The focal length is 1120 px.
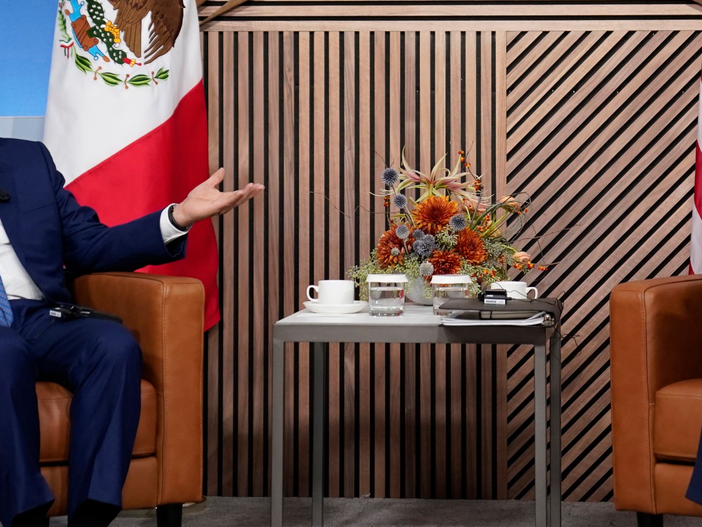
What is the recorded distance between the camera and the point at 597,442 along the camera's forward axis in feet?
12.1

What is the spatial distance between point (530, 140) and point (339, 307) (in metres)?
1.19

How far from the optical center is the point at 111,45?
3484 millimetres

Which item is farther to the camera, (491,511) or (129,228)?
(491,511)

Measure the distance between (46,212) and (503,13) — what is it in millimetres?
1643

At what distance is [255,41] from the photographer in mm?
3713

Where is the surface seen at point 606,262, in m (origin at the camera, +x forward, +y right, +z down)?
(3.64, 0.84, 0.00)

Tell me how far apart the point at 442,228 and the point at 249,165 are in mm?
1011

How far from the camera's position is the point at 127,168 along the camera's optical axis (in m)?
3.46

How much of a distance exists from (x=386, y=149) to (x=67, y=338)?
1.44 m

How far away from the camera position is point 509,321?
8.46 feet

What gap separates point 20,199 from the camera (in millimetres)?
2863

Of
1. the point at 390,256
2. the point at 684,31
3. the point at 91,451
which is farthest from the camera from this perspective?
the point at 684,31

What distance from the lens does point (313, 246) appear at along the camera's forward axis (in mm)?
3731

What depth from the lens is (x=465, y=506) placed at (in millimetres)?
3573

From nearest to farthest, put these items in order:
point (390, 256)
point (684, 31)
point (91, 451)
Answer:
point (91, 451) → point (390, 256) → point (684, 31)

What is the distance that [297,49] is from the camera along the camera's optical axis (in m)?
3.72

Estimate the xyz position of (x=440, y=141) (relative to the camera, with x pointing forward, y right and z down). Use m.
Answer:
(3.66, 0.29, -0.40)

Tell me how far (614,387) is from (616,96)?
4.56ft

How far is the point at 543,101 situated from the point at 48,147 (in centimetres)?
159

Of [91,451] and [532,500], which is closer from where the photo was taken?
[91,451]

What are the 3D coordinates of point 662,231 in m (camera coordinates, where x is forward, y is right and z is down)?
(3.61, 1.02, -0.10)

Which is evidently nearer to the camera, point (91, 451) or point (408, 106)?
point (91, 451)
